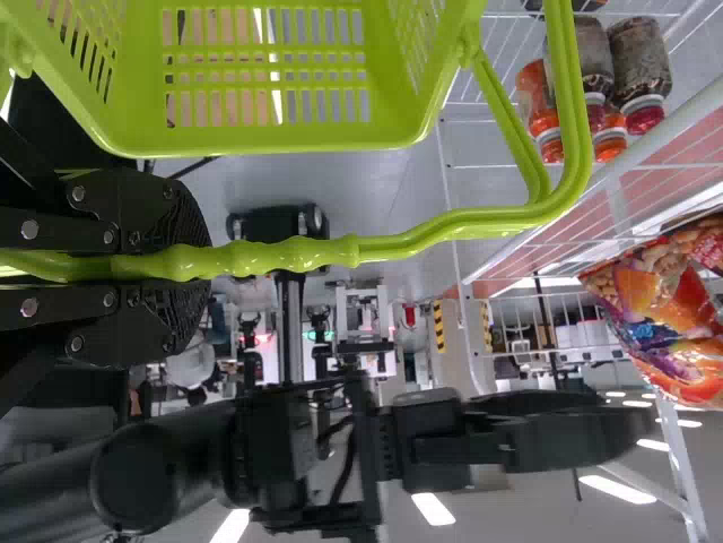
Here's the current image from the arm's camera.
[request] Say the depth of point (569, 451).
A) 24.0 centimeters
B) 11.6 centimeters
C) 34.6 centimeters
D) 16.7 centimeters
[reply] A)
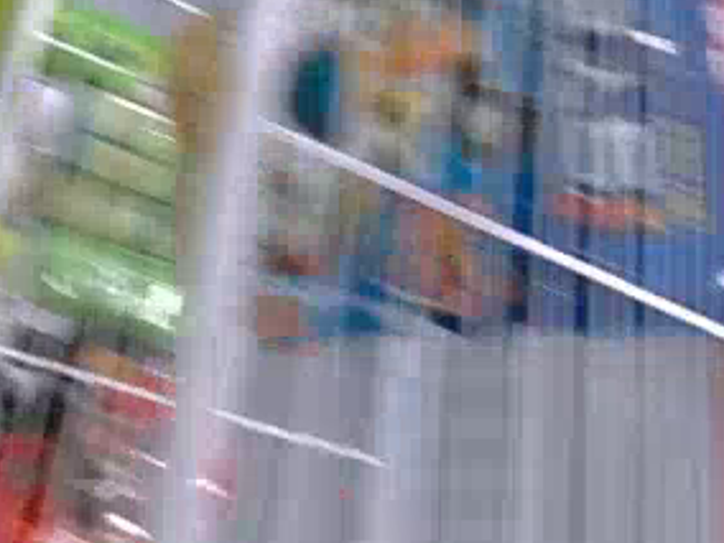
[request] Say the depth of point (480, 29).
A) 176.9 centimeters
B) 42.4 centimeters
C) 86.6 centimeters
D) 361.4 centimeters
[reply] B)
